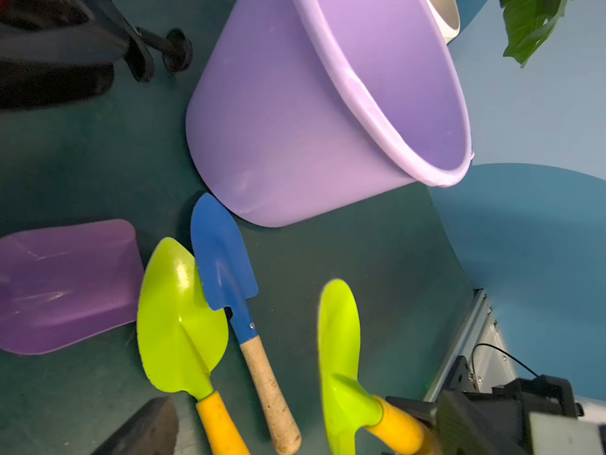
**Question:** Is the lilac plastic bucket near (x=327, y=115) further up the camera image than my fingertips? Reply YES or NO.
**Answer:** YES

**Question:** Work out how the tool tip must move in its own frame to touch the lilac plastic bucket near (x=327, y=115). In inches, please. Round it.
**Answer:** Right 0 inches; up 3 inches; forward 4 inches

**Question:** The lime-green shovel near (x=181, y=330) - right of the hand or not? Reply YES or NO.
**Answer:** NO

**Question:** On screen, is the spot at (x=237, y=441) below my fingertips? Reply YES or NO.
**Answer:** YES

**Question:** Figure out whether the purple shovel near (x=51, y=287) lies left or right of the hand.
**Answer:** Left

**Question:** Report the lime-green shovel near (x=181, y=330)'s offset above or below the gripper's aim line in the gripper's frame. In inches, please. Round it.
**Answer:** Down 3 inches

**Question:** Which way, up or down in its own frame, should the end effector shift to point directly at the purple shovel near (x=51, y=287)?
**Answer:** Down

